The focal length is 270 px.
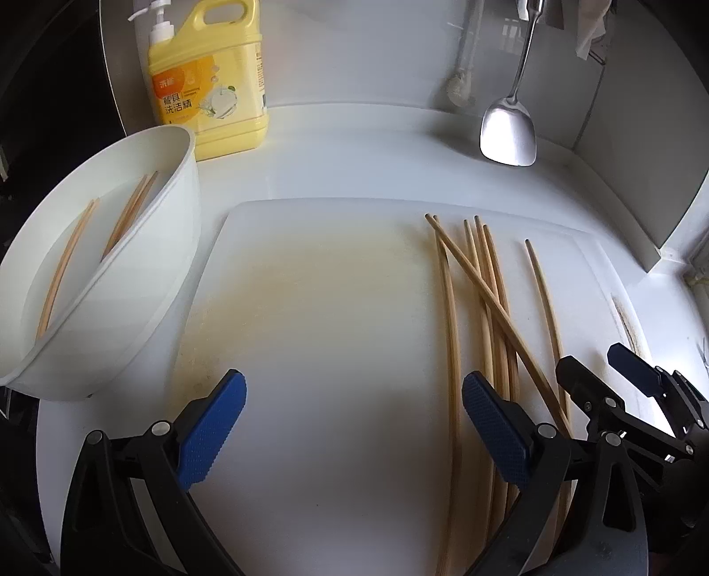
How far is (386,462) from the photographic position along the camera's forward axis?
109mm

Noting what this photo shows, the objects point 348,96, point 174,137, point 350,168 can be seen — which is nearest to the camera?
point 174,137

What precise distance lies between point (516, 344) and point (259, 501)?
0.520 feet

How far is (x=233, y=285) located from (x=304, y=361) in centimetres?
7.1

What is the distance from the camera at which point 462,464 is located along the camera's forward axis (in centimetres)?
10.8

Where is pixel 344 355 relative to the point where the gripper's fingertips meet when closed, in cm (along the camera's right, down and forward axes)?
(-0.5, -0.4, 0.9)

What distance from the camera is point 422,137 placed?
1.090 feet

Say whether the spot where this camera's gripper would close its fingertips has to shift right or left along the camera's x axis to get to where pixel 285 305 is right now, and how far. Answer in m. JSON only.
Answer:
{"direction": "left", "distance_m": 0.040}

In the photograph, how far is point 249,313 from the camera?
0.151 metres

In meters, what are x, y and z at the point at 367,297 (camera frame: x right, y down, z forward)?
(0.007, 0.001, 0.160)

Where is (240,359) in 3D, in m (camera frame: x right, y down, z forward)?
(-0.062, 0.034, 0.135)

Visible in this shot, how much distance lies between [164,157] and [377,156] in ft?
0.797

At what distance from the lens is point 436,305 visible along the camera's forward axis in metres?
0.159

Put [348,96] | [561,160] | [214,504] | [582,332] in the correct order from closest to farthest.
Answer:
[214,504] → [582,332] → [348,96] → [561,160]

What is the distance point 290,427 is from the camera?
11.7cm

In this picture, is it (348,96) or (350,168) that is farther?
(348,96)

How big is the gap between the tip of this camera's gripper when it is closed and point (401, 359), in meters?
0.026

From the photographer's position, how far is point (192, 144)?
0.145 m

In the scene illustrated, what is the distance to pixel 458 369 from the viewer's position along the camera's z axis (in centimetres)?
13.5

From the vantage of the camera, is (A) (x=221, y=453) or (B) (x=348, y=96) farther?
(B) (x=348, y=96)

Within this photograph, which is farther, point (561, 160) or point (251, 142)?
point (561, 160)

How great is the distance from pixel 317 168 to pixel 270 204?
0.283 ft

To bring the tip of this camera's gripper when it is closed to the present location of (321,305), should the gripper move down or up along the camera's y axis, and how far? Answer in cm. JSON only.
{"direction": "up", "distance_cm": 2.9}

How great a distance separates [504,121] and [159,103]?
1.418ft

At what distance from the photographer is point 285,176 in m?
0.252

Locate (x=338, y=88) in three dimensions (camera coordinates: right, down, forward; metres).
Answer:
(-0.023, -0.288, 0.295)

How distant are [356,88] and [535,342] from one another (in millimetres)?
372
